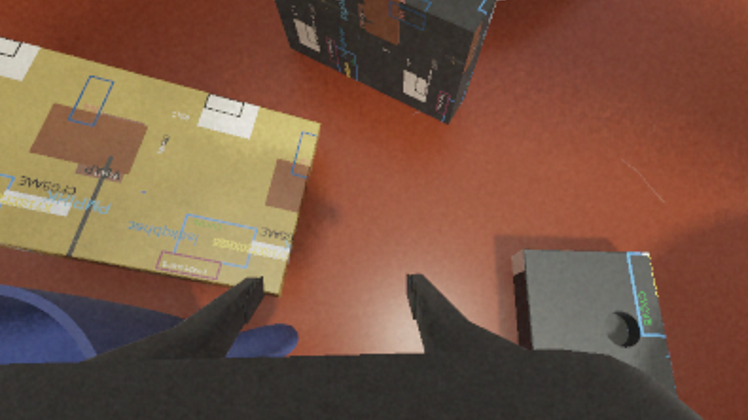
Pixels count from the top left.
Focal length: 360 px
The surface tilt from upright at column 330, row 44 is 0 deg.
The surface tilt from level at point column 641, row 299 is 0 deg.
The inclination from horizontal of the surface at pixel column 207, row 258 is 15 deg.
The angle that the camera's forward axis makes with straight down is 20 deg.
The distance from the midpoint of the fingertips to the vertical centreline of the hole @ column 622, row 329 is 12 cm.
